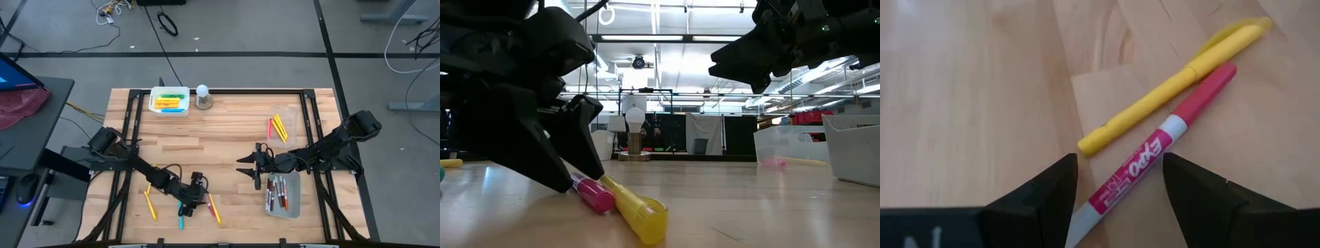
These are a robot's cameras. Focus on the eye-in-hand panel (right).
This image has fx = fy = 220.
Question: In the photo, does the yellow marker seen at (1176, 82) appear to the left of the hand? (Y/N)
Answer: N

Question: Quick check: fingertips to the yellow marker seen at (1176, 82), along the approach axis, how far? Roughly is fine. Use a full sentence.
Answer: Only counting the approach direction, the yellow marker seen at (1176, 82) is forward of the fingertip plane by 3 centimetres.

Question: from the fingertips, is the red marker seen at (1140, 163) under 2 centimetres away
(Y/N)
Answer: Y

